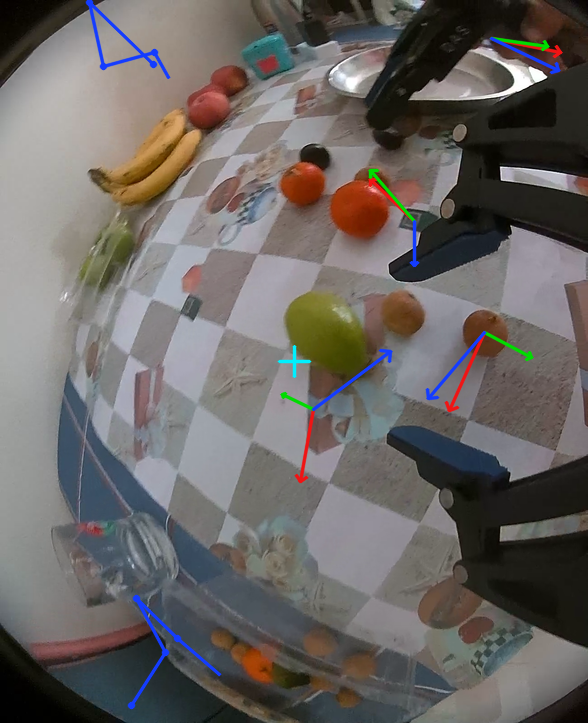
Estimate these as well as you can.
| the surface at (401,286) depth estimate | 6.6 inches |
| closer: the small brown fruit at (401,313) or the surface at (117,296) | The small brown fruit at (401,313) |
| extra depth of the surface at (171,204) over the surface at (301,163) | 4.4 inches |
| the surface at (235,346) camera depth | 8.1 inches |
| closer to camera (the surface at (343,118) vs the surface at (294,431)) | The surface at (294,431) |
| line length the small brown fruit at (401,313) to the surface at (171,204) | 13.4 inches |
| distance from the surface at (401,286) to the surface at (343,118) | 8.9 inches |
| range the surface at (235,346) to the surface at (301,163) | 6.2 inches |
